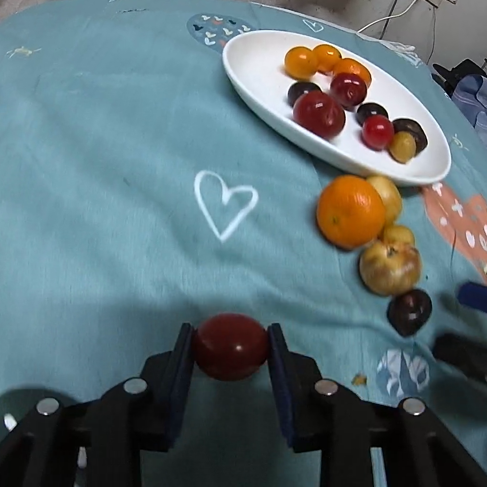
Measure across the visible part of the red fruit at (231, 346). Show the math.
Actual size ≈ 2.7 cm
Opposite edges: (231, 313), (231, 381)
Size in pixels = 381 - 313 = 68 px
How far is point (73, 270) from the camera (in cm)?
14.5
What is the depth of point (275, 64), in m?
0.277
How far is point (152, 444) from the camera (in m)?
0.063
